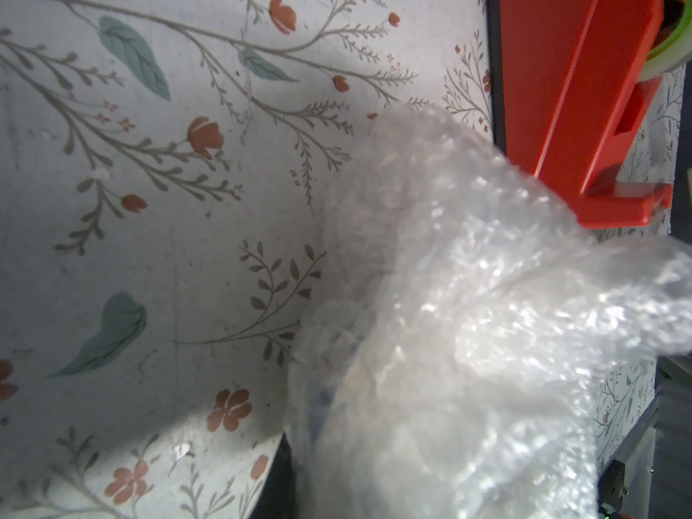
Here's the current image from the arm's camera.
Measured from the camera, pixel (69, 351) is 78 mm away.
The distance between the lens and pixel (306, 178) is 119 mm.
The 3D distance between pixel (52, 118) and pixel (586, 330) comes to 159 mm.
